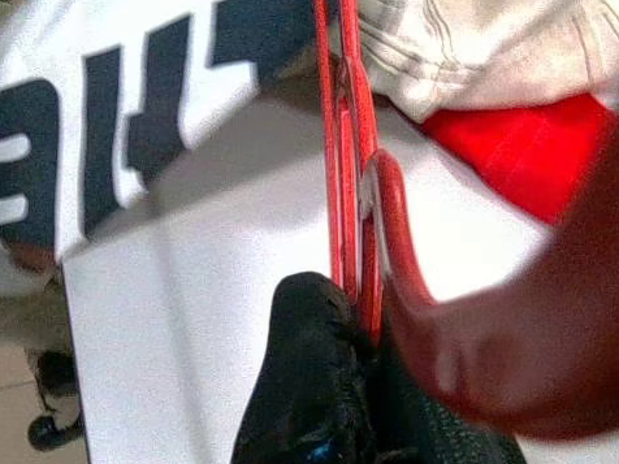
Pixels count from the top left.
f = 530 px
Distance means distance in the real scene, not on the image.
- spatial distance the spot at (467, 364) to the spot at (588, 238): 2.1 centimeters.
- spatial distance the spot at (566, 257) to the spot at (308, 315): 3.5 centimeters.
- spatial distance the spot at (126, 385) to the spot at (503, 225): 20.3 centimeters.
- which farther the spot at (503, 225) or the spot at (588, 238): The spot at (503, 225).
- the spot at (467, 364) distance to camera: 6.7 centimeters.
